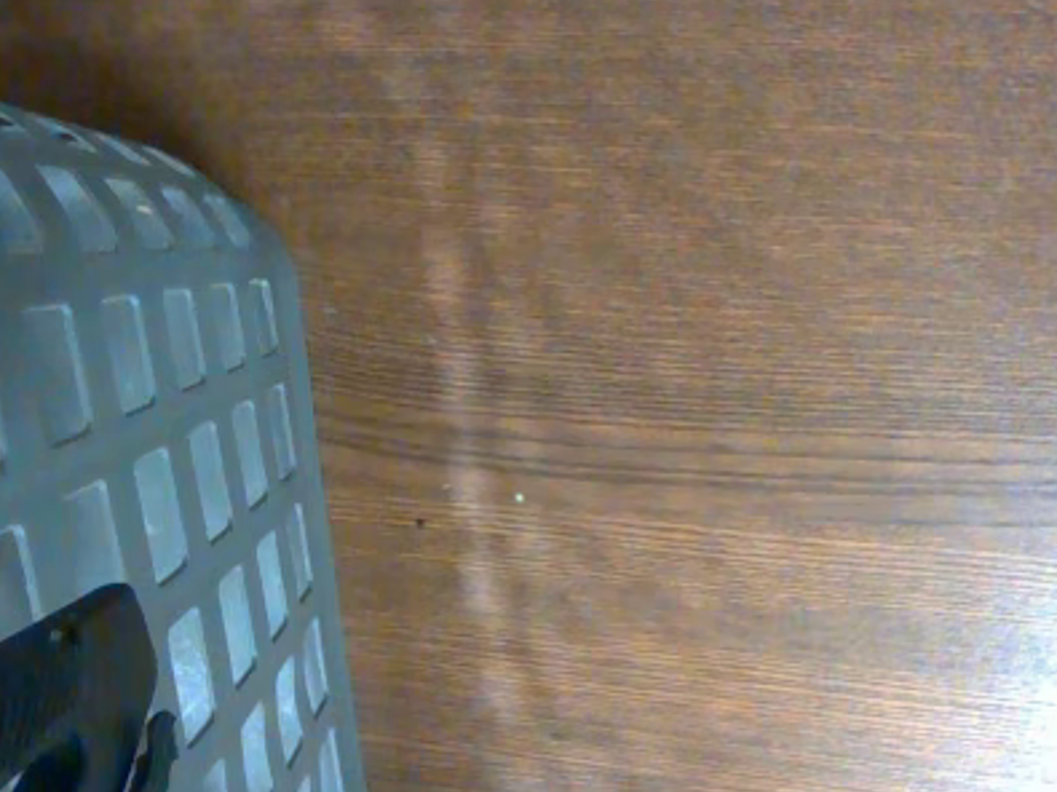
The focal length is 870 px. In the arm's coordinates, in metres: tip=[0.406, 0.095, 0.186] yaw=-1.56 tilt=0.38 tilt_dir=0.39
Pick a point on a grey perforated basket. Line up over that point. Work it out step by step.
Grey perforated basket: pixel (22, 389)
Where the gripper would land: (674, 364)
Offset right in the picture: about -0.107 m
Offset up in the picture: about 0.015 m, after correcting for the viewing angle (in raw pixels, the point is below the landing spot)
Picture right, in the arm's axes = (cos(yaw), sin(yaw)) = (cos(-1.56), sin(-1.56)) = (0.011, -1.000)
Picture up, in the arm's axes = (-sin(yaw), cos(yaw)) = (1.000, 0.011)
Move = offset right * picture right + offset up * picture up = -0.107 * (0.011, -1.000) + 0.015 * (1.000, 0.011) = (0.014, 0.107) m
New position = tip + move = (0.406, 0.095) + (0.014, 0.107) = (0.420, 0.202) m
Distance to move = sqrt(0.014^2 + 0.107^2) = 0.108 m
Already lined up (within 0.02 m)? 0.108 >= 0.02, so no
